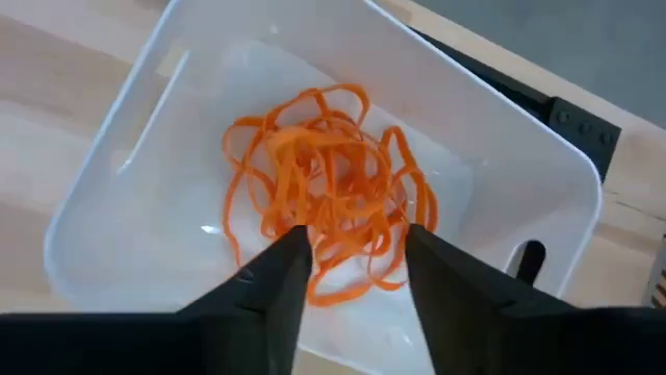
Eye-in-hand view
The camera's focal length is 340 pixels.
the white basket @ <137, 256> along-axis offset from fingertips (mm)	63
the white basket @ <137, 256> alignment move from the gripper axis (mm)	left: 117; down: 46
